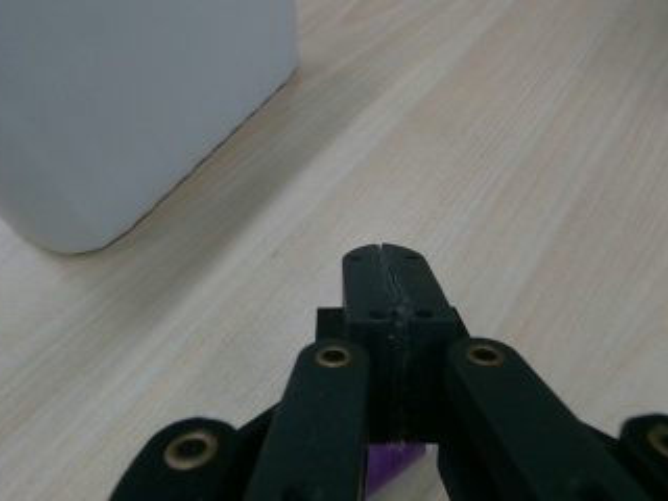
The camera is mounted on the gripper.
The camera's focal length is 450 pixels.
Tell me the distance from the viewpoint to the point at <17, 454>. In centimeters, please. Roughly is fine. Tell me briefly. The point at <17, 454> lies at roughly 13 centimeters from the camera.
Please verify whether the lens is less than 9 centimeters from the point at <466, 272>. nope
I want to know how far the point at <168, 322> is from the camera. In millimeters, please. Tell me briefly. Measured from the camera, the point at <168, 322> is 155 millimeters away.
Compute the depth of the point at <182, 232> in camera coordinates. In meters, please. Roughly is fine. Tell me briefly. In camera coordinates, the point at <182, 232> has a depth of 0.17 meters.
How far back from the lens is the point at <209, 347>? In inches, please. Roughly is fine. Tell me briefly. The point at <209, 347> sits 6 inches from the camera.
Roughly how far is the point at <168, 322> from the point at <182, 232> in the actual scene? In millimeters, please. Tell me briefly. Measured in 3D, the distance from the point at <168, 322> to the point at <182, 232> is 37 millimeters.
